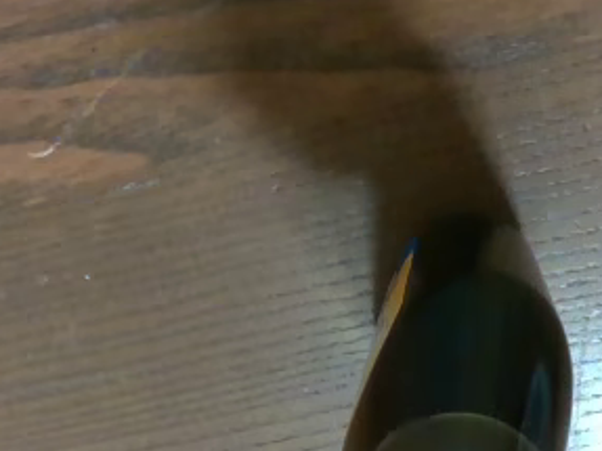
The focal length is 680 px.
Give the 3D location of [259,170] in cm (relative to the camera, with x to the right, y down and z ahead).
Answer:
(-0.9, -1.3, 17.0)

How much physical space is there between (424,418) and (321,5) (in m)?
0.100

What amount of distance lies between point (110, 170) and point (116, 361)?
51 millimetres

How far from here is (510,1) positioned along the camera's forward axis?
148 mm

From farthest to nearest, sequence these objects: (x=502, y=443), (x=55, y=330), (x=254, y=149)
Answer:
(x=55, y=330) > (x=254, y=149) > (x=502, y=443)

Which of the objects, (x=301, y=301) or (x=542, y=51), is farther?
(x=301, y=301)

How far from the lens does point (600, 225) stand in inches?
6.07

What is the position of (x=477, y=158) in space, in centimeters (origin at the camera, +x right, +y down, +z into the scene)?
(4.1, -1.6, 15.7)

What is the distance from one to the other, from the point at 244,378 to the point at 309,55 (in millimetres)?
84

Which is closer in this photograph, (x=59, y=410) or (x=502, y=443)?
(x=502, y=443)

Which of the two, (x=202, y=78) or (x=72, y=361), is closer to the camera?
(x=202, y=78)

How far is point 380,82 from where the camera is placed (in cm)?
15.8

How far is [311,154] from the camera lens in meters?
0.166

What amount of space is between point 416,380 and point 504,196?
69 mm

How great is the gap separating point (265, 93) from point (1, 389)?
11.1cm

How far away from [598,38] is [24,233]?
147 mm

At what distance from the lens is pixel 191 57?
0.167 metres

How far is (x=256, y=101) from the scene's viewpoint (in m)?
0.166

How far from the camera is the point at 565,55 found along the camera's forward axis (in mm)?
148

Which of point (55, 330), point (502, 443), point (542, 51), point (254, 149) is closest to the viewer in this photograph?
point (502, 443)

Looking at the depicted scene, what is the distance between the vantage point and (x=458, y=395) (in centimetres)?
9.7

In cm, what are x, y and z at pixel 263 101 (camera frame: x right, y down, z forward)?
(-0.8, -2.8, 16.6)

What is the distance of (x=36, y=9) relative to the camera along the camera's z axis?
17.3 centimetres
